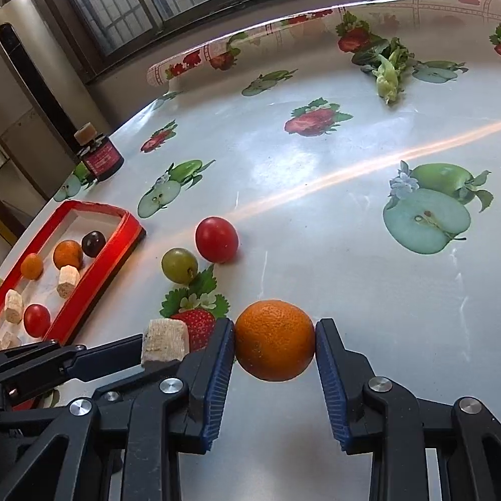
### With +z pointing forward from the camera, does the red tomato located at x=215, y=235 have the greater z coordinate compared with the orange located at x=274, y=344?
yes

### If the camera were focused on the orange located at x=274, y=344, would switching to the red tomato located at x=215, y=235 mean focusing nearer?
no

